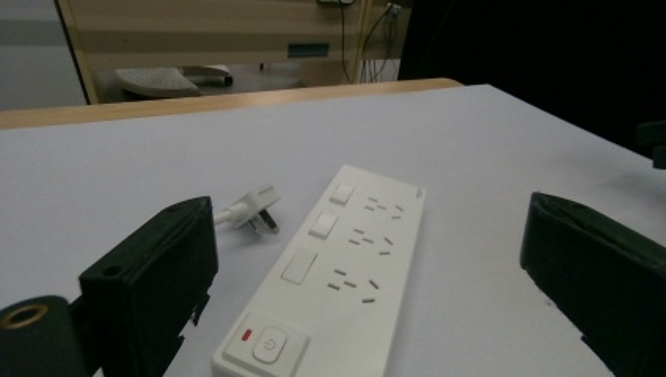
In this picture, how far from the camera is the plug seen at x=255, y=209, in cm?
approximately 25.5 cm
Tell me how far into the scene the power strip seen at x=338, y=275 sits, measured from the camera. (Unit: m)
approximately 0.224 m
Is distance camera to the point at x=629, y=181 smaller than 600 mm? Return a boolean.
true
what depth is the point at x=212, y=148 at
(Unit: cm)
approximately 37.0 cm
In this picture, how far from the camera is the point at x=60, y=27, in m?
approximately 1.078 m
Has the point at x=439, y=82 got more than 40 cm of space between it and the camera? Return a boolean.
true
